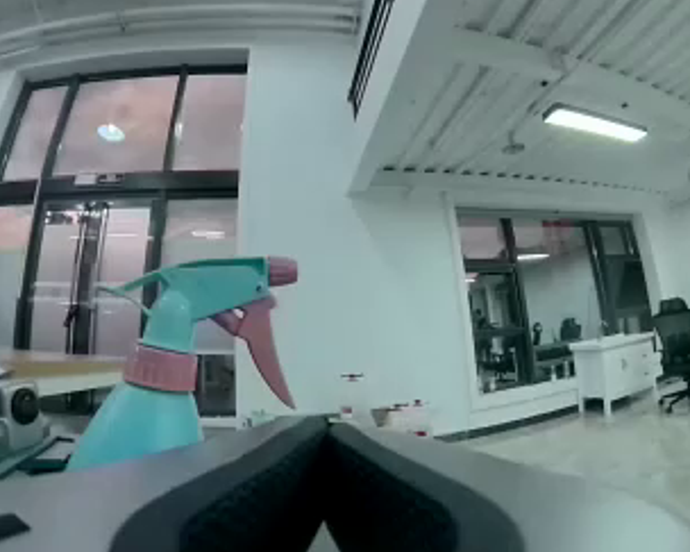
Operator: camera to the surface at (355, 5) distance pls
[A] 10.4 m
[B] 3.3 m
[C] 1.8 m
[D] 5.8 m
Robot: B
Operator: Tell me how far it is between the surface at (291, 330) and the surface at (198, 87).
[A] 1.0 m
[B] 3.0 m
[C] 1.7 m
[D] 5.0 m
Robot: B
Operator: Please identify which of the surface at (552, 205) and the surface at (282, 178) is nearest the camera.
[A] the surface at (282, 178)
[B] the surface at (552, 205)
Robot: A
Operator: Quick one: the surface at (164, 69) or the surface at (80, 296), which is farther out from the camera?
[A] the surface at (164, 69)
[B] the surface at (80, 296)
Robot: A
Operator: From this vantage point, how far off is the surface at (198, 87)?
[A] 2.1 m
[B] 3.4 m
Robot: B
Operator: Checking: how far is the surface at (291, 330) from my camera right now?
[A] 1.4 m
[B] 3.0 m
Robot: B
